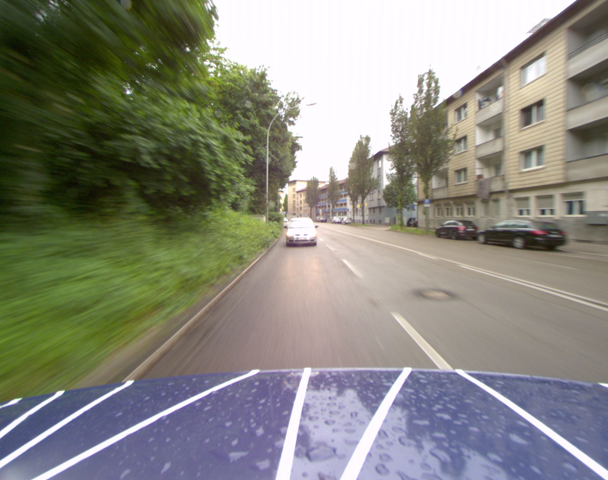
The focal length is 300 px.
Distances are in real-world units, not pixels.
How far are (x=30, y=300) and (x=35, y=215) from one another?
2.98 m

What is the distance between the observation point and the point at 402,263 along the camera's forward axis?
10954 millimetres

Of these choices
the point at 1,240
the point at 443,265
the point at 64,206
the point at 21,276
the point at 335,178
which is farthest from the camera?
the point at 335,178

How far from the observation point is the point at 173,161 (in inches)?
299

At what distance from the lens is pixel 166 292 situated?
4768mm

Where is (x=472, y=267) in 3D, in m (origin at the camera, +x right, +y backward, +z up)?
(5.81, -10.18, -0.94)

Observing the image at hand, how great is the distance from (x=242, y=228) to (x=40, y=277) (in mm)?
8692

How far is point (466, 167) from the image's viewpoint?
26.1 meters

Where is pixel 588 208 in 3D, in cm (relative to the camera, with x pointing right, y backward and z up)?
(1533, -1564, 173)

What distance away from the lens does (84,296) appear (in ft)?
12.4

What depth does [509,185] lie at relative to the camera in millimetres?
20903

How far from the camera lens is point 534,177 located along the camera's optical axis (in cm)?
1875

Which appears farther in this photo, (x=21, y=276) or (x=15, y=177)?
(x=15, y=177)

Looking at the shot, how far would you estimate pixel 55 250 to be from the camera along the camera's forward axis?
15.5 ft

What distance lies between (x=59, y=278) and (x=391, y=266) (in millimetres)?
9080

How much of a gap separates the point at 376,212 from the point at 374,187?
27.8 ft

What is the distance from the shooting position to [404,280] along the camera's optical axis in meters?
8.15

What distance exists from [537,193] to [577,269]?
11191 mm

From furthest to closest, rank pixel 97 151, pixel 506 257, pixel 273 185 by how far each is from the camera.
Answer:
pixel 273 185 → pixel 506 257 → pixel 97 151

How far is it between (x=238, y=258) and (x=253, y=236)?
3711 mm

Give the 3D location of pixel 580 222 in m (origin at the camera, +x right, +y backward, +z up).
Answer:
(15.53, -16.31, 0.98)

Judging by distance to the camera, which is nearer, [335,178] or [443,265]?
[443,265]

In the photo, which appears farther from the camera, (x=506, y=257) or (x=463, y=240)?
(x=463, y=240)
